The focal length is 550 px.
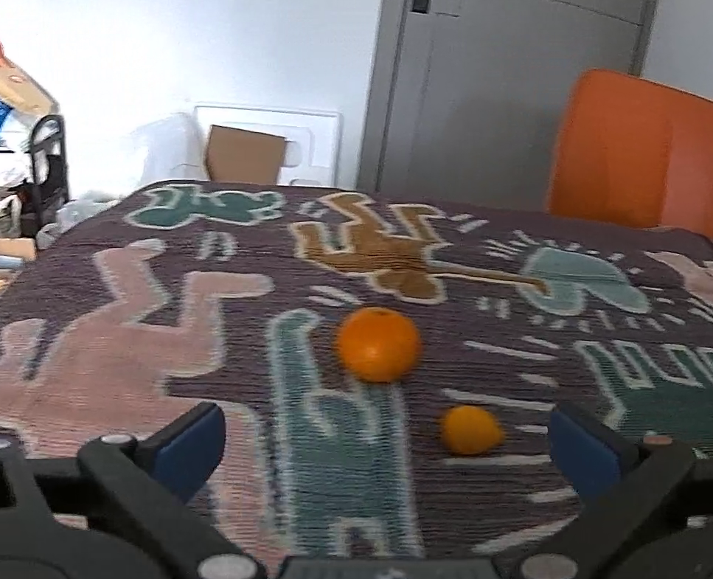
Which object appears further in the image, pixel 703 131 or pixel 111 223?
pixel 703 131

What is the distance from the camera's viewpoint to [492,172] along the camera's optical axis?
174.0 cm

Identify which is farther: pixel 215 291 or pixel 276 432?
pixel 215 291

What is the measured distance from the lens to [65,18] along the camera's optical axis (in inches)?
55.87

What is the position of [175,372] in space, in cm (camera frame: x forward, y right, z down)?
(27.0, -9.3, 4.3)

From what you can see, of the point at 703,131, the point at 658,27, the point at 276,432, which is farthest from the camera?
the point at 658,27

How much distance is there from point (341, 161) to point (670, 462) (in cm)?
168.6

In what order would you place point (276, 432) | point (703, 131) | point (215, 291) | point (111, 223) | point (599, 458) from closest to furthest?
point (599, 458), point (276, 432), point (215, 291), point (111, 223), point (703, 131)

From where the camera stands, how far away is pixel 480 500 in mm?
225

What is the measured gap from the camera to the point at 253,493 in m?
0.214

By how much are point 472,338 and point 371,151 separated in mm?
1446

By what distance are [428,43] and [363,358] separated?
1488mm

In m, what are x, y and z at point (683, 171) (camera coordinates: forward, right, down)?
(0.770, 0.533, -0.193)

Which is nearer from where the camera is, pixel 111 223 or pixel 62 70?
pixel 111 223

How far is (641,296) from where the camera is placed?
403mm

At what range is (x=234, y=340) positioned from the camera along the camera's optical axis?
0.301 metres

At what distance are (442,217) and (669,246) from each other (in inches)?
10.18

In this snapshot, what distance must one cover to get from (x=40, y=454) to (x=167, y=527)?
18.3 cm

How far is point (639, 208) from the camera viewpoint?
0.772 m

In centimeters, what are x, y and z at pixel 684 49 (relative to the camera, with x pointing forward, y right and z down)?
(131.7, 97.5, -72.1)

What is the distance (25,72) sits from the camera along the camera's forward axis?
1480 millimetres

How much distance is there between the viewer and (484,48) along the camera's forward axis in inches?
60.54

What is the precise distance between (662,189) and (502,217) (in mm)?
454
